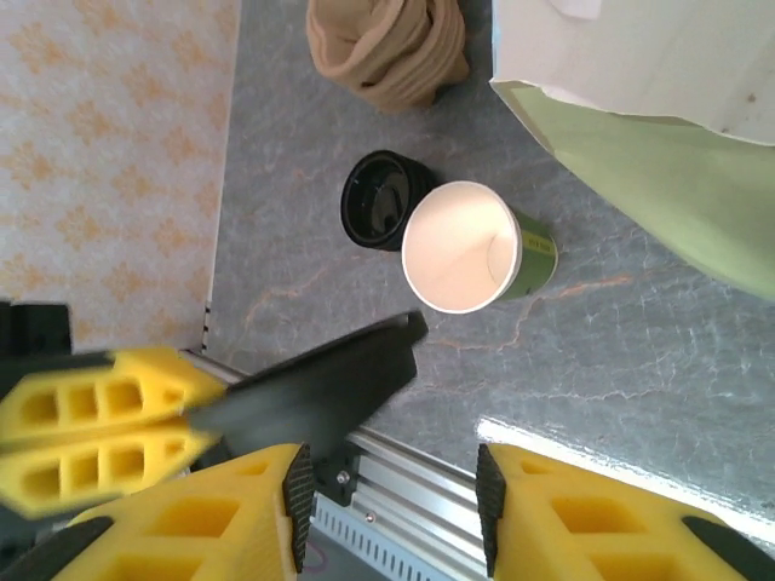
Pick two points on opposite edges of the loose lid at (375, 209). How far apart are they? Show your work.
Physical size ≈ 9.0 cm
Opposite edges: (356, 242), (407, 157)
Apparent size = sqrt((407 - 356)^2 + (242 - 157)^2) = 99 px
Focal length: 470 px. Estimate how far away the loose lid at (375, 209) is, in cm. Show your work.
Depth = focal length * physical size / apparent size = 470 * 9.0 / 99 = 42.7 cm
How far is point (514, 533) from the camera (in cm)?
6.9
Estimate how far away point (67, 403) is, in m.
0.149
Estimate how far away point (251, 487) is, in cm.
7.2
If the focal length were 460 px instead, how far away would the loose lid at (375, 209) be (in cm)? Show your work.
Depth = focal length * physical size / apparent size = 460 * 9.0 / 99 = 41.8 cm
